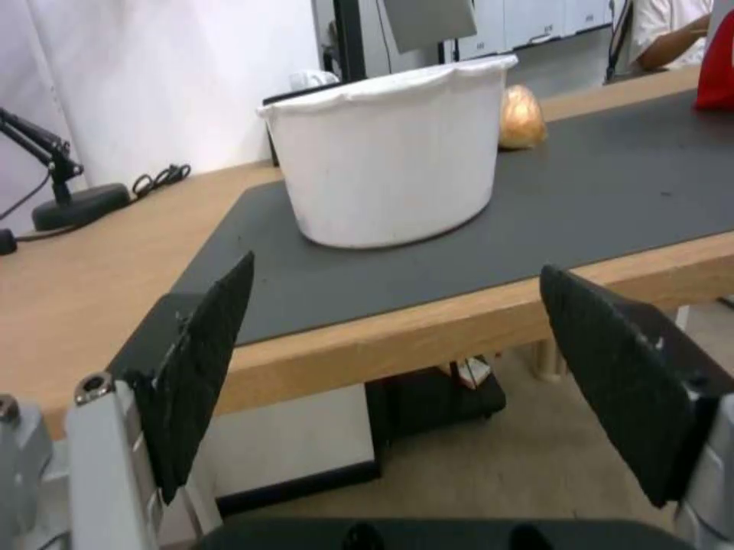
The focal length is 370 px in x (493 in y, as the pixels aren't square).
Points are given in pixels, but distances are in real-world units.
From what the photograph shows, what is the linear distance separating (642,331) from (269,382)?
198 millimetres

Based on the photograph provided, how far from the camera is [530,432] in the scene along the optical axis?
1172mm

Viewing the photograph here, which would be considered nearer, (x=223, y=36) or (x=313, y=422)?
(x=223, y=36)

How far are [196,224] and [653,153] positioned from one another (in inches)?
21.17

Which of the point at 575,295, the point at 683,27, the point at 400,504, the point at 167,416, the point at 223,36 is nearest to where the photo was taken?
the point at 167,416

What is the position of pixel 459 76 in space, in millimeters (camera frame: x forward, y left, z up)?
(260, -66, 105)

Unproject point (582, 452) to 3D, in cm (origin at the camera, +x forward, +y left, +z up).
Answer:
(109.5, -64.0, -39.4)

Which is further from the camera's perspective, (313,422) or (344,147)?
(313,422)

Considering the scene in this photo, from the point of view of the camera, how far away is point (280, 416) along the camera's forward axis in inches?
41.92

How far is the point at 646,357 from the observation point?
80mm

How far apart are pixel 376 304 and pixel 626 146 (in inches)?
14.27

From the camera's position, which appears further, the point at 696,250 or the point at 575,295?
the point at 696,250

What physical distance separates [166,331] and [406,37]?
2.164 meters

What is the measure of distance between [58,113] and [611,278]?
3.160ft

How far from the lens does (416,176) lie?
0.922 ft

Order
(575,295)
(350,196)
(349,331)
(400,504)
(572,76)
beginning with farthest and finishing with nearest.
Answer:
(572,76)
(400,504)
(350,196)
(349,331)
(575,295)

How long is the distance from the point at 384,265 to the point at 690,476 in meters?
0.223

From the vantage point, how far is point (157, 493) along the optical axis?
3.18 inches

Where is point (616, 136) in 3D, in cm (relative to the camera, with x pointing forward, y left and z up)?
(46.8, -31.7, 13.3)

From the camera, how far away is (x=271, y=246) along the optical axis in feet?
1.198

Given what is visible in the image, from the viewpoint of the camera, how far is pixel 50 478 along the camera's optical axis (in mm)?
75

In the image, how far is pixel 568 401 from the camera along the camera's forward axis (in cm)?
124.4

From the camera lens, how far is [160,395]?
7.9cm
